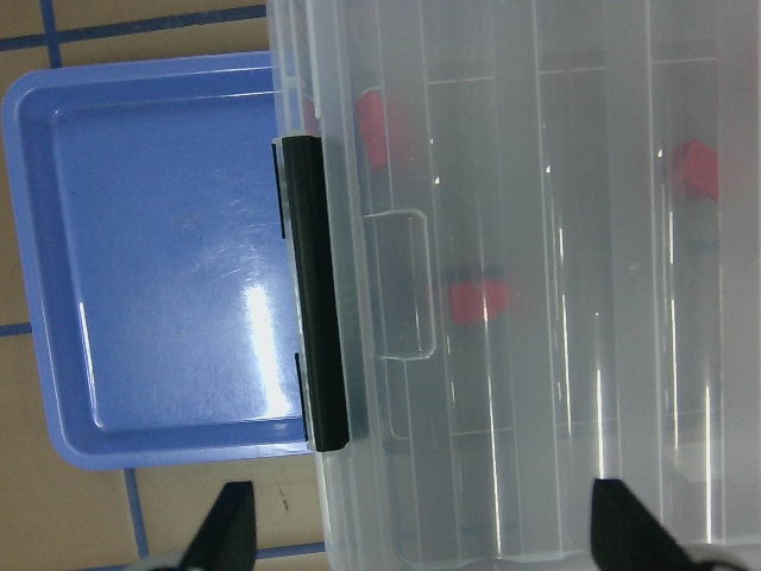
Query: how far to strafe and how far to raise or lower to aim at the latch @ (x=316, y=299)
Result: 2.0 in to the left and 1.4 in up to line up with the latch @ (x=316, y=299).
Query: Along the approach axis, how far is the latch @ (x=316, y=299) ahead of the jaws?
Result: 5.9 in or so.
